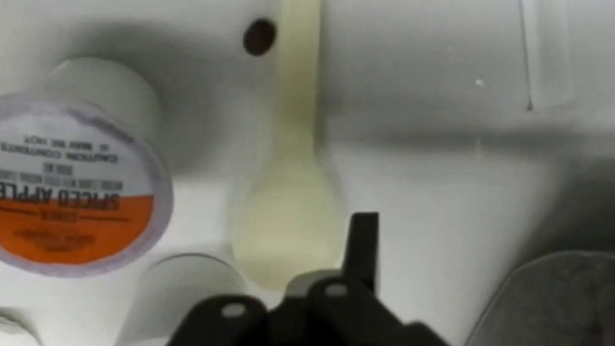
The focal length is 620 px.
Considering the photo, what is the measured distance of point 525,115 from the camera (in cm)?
20.2

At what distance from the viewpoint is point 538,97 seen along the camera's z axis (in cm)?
19.9

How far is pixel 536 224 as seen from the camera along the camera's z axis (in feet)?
0.742

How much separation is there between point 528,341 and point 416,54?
3.92 inches

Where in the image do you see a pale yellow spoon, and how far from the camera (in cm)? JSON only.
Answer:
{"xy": [300, 72], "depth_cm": 19.1}

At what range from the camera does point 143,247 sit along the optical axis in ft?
0.529

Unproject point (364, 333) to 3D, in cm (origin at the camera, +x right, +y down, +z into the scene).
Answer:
(1.0, 2.6, 10.2)

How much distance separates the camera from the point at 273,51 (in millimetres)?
187

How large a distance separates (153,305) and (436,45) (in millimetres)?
117

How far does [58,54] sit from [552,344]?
168 mm

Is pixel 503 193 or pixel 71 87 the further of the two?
pixel 503 193

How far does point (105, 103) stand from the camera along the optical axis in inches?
6.15

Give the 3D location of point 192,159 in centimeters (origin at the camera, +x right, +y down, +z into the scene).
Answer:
(-3.6, -0.4, 20.5)

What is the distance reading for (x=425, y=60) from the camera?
0.627 feet

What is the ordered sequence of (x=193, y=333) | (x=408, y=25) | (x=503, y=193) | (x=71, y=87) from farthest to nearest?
(x=503, y=193) → (x=408, y=25) → (x=71, y=87) → (x=193, y=333)

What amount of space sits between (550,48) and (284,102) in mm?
86

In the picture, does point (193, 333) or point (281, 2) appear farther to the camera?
point (281, 2)

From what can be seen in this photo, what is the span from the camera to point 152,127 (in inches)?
6.99
